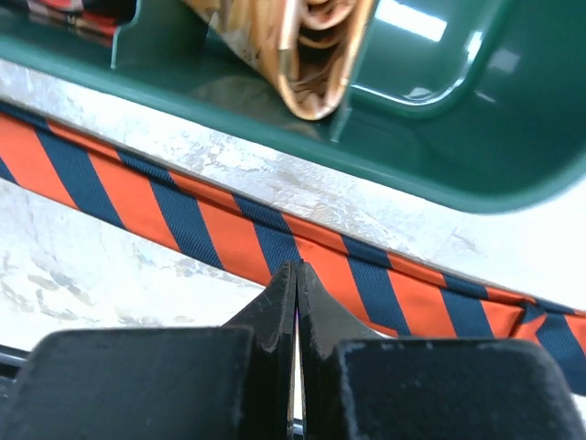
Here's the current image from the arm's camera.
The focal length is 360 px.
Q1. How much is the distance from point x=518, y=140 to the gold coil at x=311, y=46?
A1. 72 mm.

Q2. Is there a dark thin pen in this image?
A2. No.

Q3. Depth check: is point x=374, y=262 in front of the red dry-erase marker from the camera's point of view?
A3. No red dry-erase marker visible.

